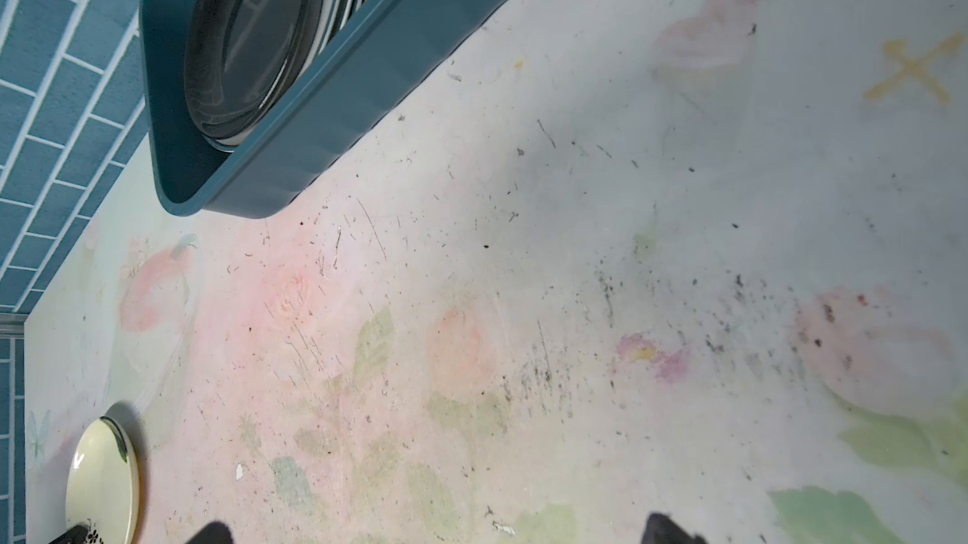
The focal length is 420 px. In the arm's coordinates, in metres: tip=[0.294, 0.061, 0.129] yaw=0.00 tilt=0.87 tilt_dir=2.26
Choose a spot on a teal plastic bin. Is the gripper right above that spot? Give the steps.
Teal plastic bin: pixel (340, 88)
Where the gripper would land: (581, 456)
Offset right in the picture ≈ -0.100 m
Offset up in the picture ≈ 0.179 m
Picture right, in the arm's axes = (cos(yaw), sin(yaw)) = (cos(0.00), sin(0.00)) = (1.000, 0.000)
Picture up, in the arm's axes = (-sin(yaw), cos(yaw)) = (0.000, 1.000)
Move = offset right × picture right + offset up × picture up = -0.100 × (1.000, 0.000) + 0.179 × (0.000, 1.000) = (-0.100, 0.179) m
Target = tip + move = (0.294, 0.061) + (-0.100, 0.179) = (0.194, 0.240) m
Distance to move = √((-0.100)² + 0.179²) = 0.205 m
Lined up (within 0.02 m)? 0.205 ≥ 0.02, so no
